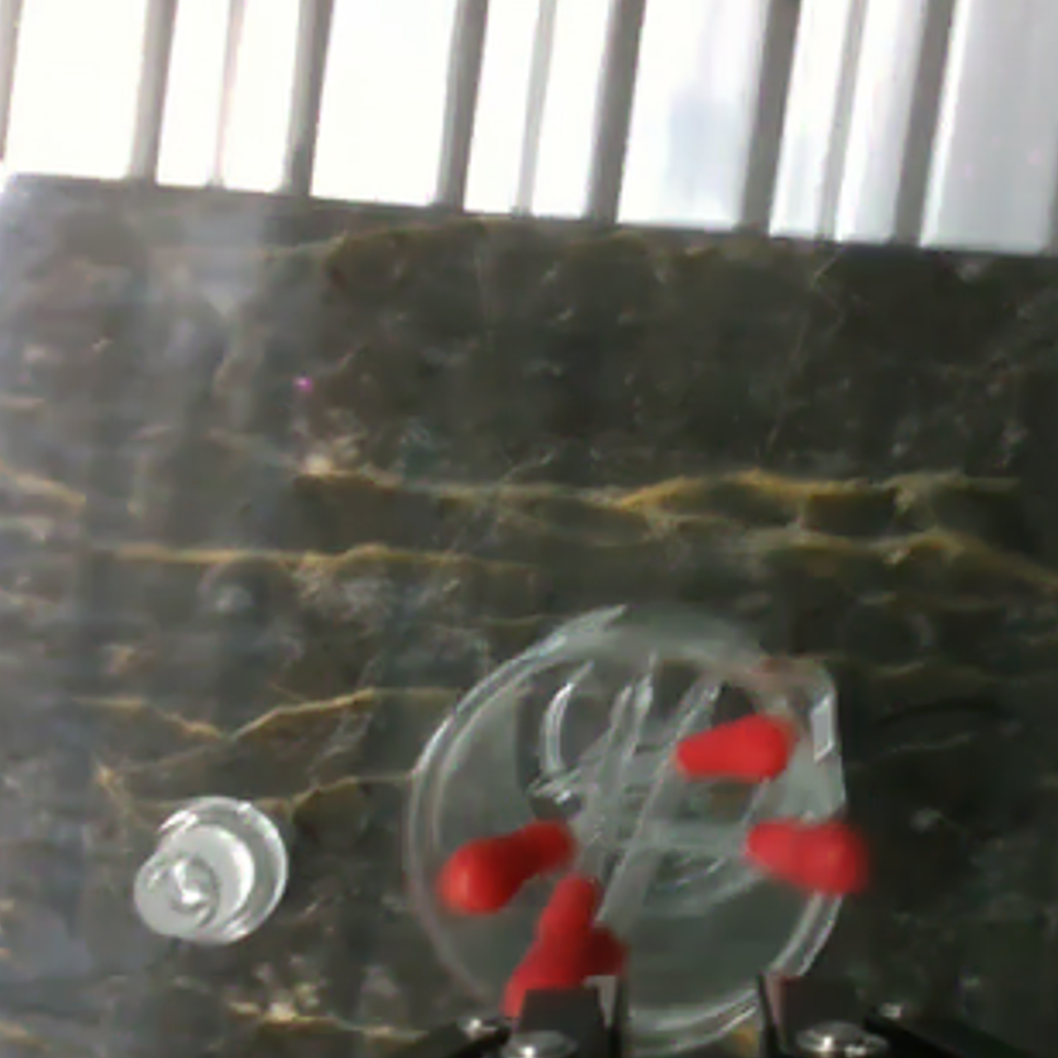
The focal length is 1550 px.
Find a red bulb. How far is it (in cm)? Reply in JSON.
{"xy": [815, 853], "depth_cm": 32.1}
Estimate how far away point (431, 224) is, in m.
0.40
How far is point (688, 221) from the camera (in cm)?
39.6
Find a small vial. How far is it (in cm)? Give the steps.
Pixel: (211, 877)
Edge pixels: (182, 934), (250, 807)
Apparent size = √((250 − 182)² + (934 − 807)²) = 144 px
Physical size ≈ 3.7 cm
Depth = focal length × physical size / apparent size = 1550 × 3.7 / 144 = 39.8 cm
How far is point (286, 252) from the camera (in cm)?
39.5
